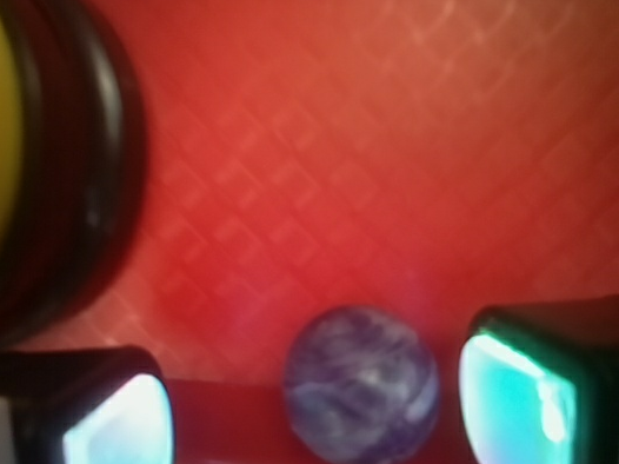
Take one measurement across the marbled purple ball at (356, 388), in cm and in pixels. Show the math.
Real size ≈ 2.4 cm
Endpoints: (284, 388), (439, 388)
Size in the image = 439 - 284 = 155 px
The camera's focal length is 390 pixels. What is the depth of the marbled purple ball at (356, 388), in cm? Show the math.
Distance = focal length × real size / size in the image = 390 × 2.4 / 155 = 6.0 cm
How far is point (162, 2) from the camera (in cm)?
7.6
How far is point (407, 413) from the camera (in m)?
0.055
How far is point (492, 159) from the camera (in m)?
0.074
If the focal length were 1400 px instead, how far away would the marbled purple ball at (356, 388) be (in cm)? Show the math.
Distance = focal length × real size / size in the image = 1400 × 2.4 / 155 = 21.7 cm
